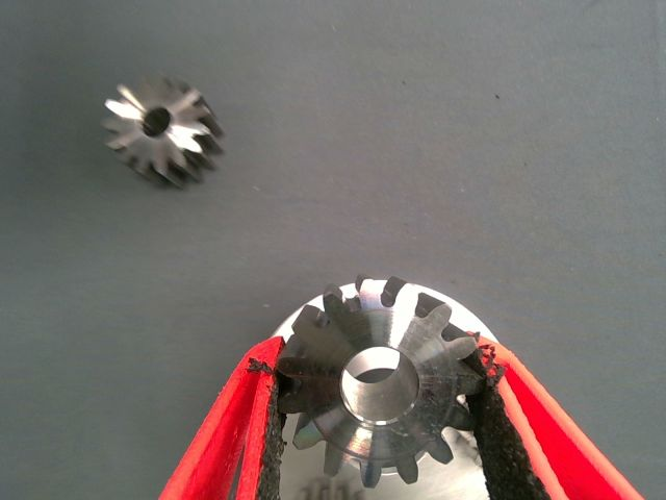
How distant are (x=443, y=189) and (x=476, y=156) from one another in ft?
0.082

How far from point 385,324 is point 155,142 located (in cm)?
15.7

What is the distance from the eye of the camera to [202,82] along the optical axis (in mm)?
218

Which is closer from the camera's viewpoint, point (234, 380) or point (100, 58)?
point (234, 380)

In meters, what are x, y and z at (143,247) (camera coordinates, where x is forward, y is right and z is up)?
(0.209, -0.103, -0.002)

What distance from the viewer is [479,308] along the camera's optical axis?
203 millimetres

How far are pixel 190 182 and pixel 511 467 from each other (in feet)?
0.636

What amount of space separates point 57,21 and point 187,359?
20.4 centimetres

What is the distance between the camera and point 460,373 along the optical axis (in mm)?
80

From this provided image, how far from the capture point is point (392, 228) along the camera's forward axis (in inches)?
8.20

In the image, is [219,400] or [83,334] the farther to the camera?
[83,334]

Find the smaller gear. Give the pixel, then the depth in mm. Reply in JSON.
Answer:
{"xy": [380, 390], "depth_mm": 82}

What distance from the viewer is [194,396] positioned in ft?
0.656

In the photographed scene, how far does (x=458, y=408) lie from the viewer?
0.080 meters

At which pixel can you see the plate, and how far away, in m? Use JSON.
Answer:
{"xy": [313, 481], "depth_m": 0.187}

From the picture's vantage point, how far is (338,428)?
79mm

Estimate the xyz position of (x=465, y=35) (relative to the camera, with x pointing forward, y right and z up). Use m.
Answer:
(0.219, 0.070, 0.115)

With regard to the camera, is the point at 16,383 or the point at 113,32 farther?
the point at 113,32

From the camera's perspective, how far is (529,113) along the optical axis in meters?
0.214
